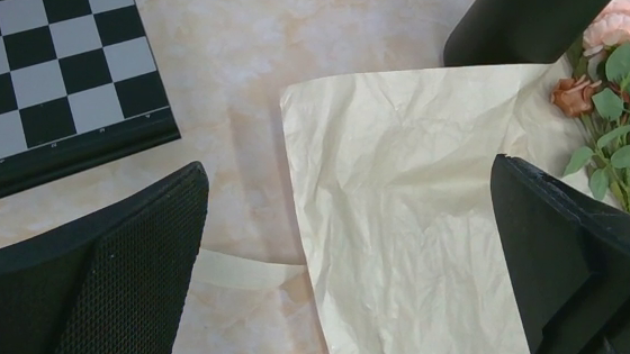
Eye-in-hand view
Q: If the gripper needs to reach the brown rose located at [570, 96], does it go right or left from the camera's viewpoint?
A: right
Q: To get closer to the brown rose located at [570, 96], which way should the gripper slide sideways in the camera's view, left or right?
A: right
